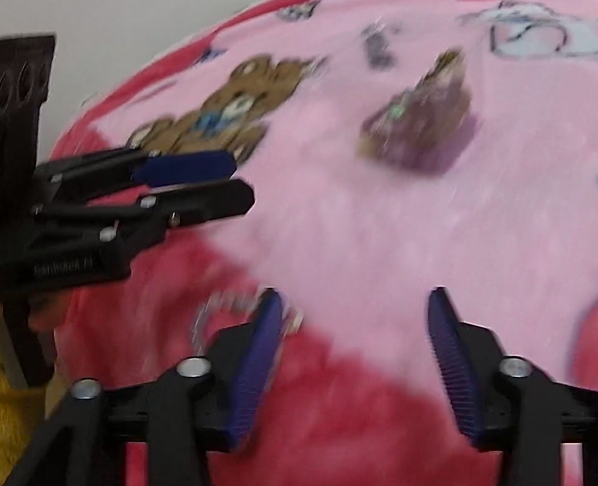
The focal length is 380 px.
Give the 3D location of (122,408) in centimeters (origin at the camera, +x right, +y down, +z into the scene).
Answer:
(-4.0, 3.7, 7.3)

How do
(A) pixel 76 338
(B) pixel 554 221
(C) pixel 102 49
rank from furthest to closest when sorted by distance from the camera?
(C) pixel 102 49, (A) pixel 76 338, (B) pixel 554 221

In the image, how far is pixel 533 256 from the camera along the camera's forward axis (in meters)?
0.155

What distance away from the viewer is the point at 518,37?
311mm

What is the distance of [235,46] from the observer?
0.571 metres

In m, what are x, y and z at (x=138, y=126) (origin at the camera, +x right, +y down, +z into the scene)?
(-0.207, -0.139, 0.430)

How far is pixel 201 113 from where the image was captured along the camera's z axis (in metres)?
0.412

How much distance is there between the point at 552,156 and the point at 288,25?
501 mm

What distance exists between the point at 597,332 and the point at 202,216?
0.580 ft

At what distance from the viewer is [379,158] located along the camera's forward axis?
0.245 m

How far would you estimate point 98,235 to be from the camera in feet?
0.418

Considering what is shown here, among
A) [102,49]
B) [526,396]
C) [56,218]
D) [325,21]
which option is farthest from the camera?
[102,49]

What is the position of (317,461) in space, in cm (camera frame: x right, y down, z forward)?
(0.4, 8.4, 12.7)

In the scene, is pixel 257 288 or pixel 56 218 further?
pixel 257 288

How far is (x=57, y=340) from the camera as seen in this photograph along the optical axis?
0.241 meters

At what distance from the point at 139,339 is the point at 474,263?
7.63 inches

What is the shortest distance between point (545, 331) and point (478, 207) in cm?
8.3

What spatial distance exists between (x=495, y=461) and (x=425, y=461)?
0.084ft

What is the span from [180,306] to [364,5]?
0.554m

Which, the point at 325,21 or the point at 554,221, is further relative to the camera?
the point at 325,21

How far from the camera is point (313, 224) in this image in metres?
0.217

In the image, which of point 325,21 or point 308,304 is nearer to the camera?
point 308,304

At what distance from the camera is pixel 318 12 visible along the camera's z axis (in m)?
0.552
